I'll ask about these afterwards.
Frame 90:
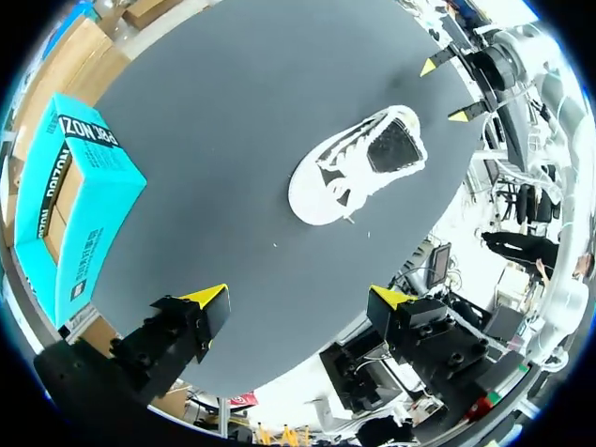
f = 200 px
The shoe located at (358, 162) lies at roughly 21.6cm from the camera.
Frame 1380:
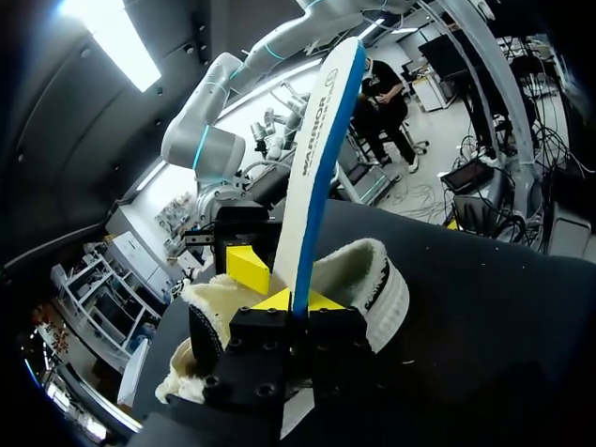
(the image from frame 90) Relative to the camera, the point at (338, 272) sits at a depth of 32.9cm.
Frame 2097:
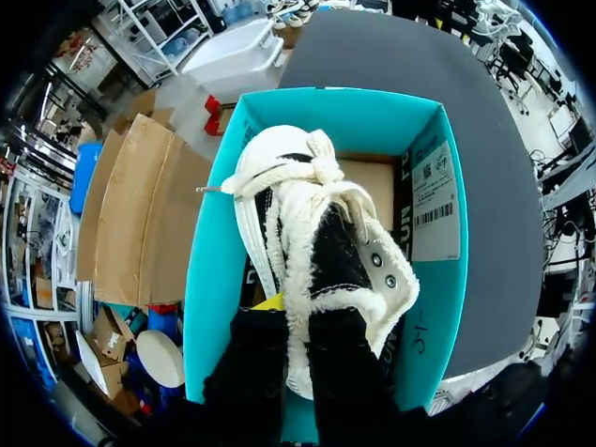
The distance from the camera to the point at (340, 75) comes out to 34.1cm.
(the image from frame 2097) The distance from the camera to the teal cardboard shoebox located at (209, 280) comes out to 16.4cm.
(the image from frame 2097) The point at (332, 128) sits 21.9cm from the camera.
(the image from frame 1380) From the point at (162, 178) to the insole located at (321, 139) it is 511.5cm.
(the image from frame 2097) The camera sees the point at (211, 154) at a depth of 125.6cm.
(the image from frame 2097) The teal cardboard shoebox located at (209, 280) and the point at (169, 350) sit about 86.1cm from each other.
